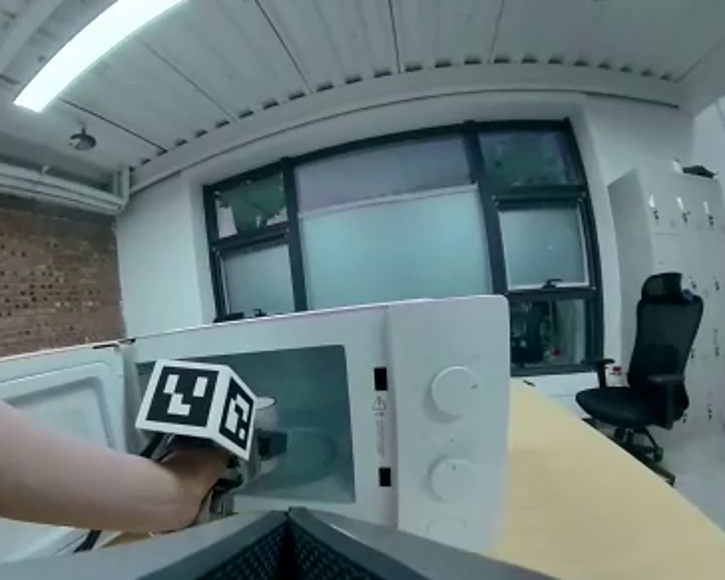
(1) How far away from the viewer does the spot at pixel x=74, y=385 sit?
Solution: about 226 mm
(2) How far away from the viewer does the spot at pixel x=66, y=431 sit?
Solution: about 201 mm
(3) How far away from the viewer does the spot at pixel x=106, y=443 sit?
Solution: about 243 mm
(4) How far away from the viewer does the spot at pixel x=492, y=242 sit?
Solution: about 2156 mm
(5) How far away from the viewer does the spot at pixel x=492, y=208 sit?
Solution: about 2167 mm
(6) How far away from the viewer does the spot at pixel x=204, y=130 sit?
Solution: about 2132 mm
